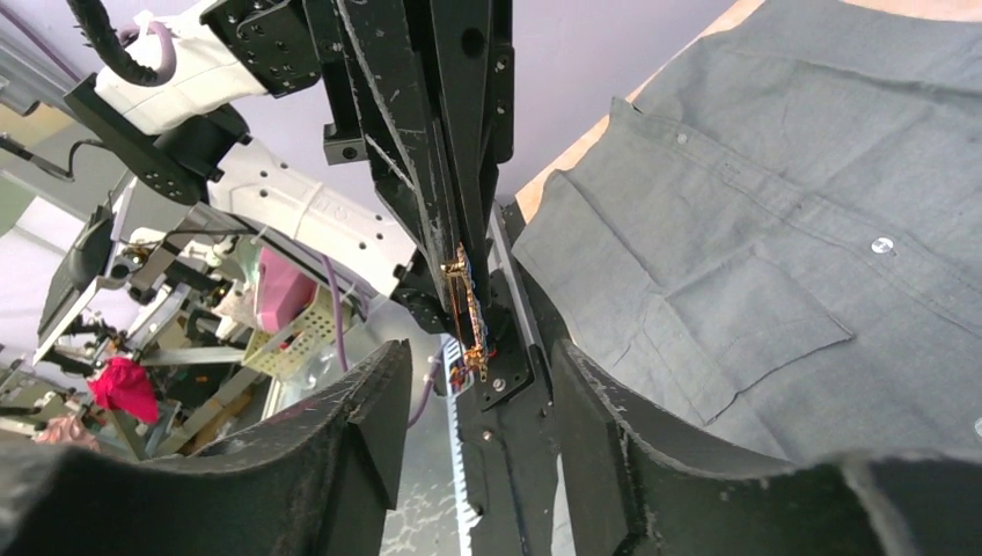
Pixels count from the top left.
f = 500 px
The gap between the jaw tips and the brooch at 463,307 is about 14 mm.
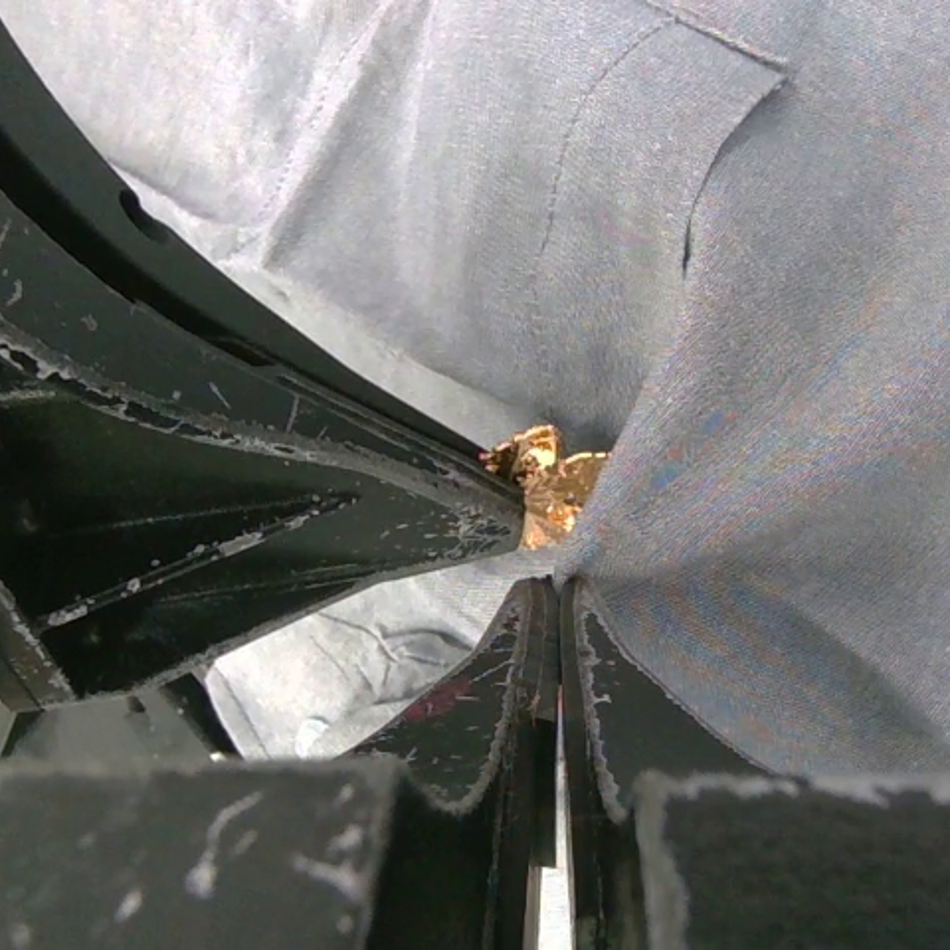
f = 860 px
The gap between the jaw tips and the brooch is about 24 mm.
